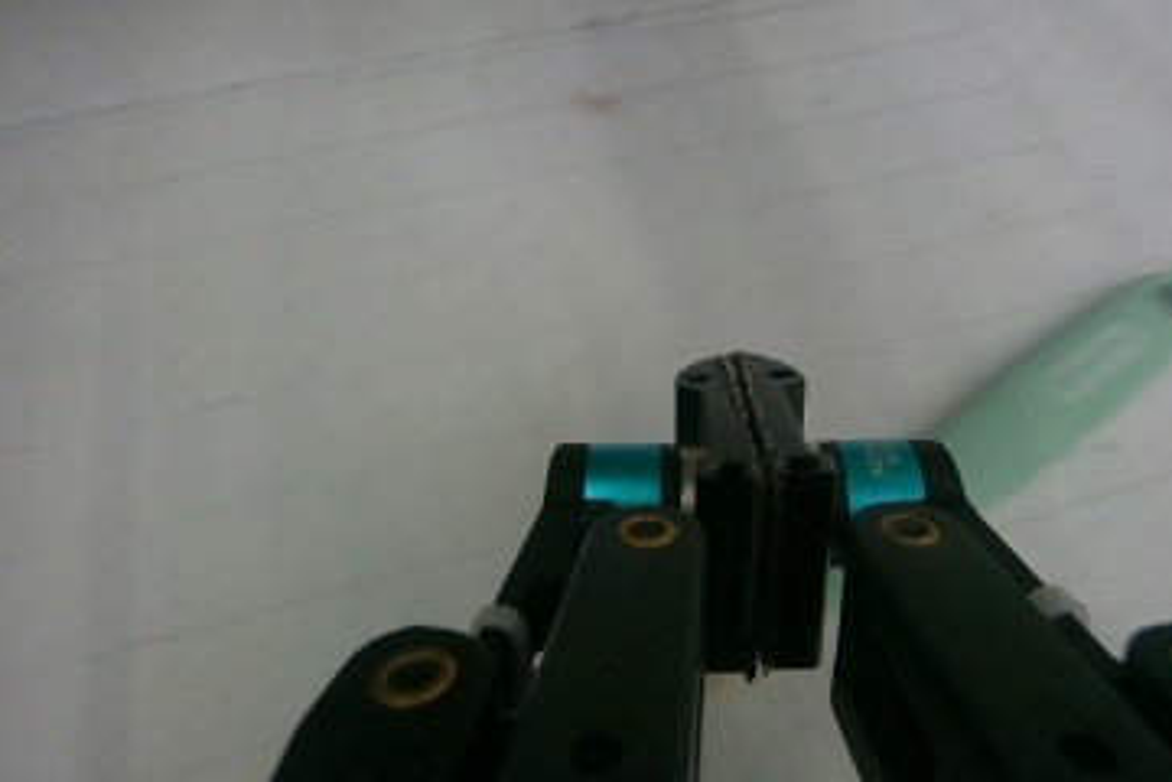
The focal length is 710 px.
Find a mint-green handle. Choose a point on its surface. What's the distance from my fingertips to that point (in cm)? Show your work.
Where the fingertips would meet: pixel (715, 431), depth ≈ 11.2 cm
Mint-green handle: pixel (1069, 382), depth ≈ 13.6 cm
Forward = object depth − fingertip depth = 13.6 − 11.2 = 2.4 cm
Right of the fingertips ≈ 7.0 cm
Down from the fingertips ≈ -0.8 cm
Straight-line distance = √(forward² + right² + down²) = √(2.4² + 7.0² + (-0.8)²) = 7.4 cm
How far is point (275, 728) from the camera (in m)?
0.11
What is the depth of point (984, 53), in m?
0.18
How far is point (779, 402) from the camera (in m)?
0.08
